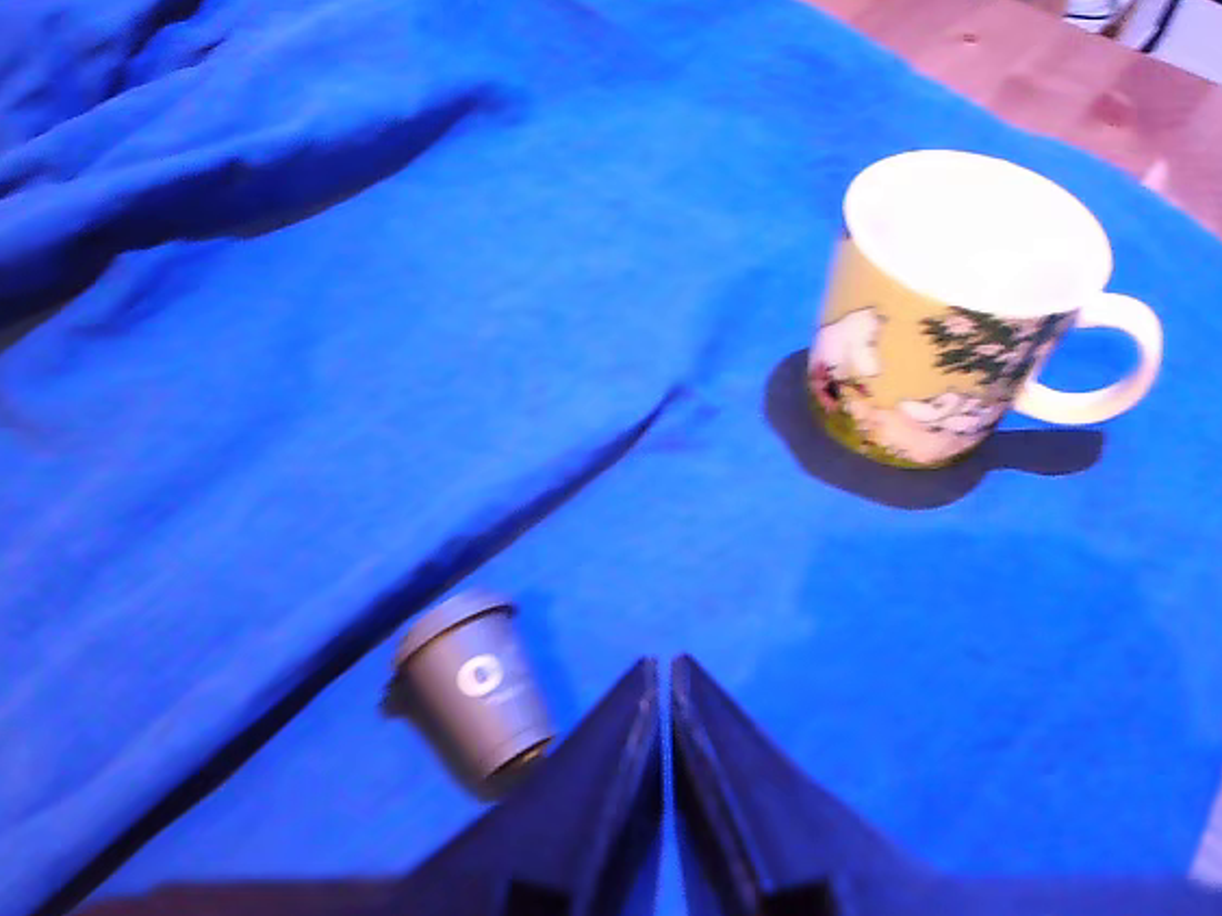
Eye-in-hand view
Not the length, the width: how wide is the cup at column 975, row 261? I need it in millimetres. About 105 millimetres
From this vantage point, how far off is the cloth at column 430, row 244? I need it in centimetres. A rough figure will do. About 39 centimetres
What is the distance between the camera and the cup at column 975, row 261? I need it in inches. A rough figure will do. About 13 inches
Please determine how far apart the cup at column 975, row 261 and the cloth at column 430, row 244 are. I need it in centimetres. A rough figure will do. About 20 centimetres
